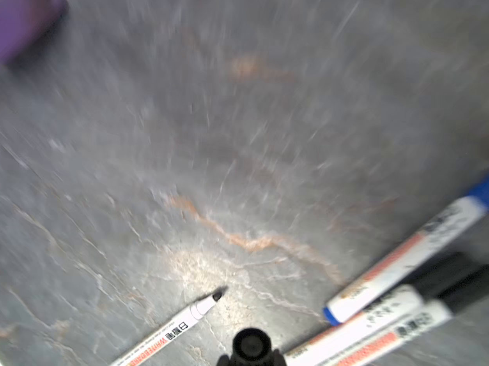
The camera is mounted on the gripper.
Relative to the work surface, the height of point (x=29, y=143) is 0.0 cm.
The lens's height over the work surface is 18.1 cm.
